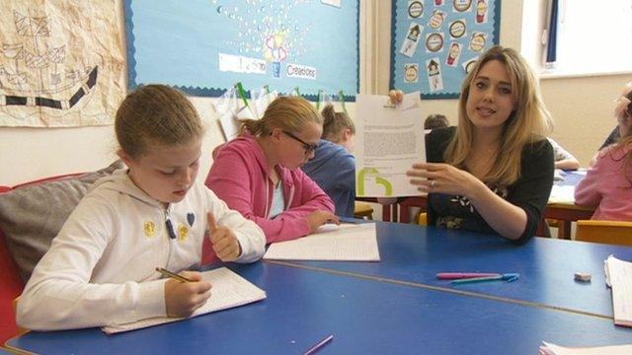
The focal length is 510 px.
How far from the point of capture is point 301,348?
0.84m

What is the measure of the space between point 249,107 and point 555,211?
185cm

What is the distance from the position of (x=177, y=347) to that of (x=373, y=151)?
974 millimetres

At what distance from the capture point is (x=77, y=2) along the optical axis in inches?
85.3

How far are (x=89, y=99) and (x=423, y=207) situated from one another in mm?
1758

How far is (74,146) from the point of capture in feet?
7.34

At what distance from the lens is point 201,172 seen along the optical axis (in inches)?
115

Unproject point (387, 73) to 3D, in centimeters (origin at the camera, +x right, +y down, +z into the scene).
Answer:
(68, -98, 480)

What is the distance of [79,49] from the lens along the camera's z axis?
219 cm

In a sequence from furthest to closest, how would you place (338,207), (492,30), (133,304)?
(492,30) > (338,207) > (133,304)

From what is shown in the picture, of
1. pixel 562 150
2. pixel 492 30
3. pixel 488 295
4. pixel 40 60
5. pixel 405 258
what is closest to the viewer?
pixel 488 295

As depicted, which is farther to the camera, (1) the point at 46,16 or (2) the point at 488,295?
(1) the point at 46,16

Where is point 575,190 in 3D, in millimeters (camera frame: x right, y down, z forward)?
(1198, 62, 2352)

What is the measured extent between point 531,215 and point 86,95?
6.11 feet

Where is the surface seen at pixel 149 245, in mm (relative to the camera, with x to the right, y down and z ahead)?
(-385, 156, 1177)

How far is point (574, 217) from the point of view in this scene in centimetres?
233

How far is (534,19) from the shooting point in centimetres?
424

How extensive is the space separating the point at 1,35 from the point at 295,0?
2.15 m

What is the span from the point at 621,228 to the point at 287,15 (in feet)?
8.50

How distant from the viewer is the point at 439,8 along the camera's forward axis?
14.5ft

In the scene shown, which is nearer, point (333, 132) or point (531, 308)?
point (531, 308)

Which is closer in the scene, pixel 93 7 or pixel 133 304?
pixel 133 304

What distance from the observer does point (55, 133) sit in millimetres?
2143
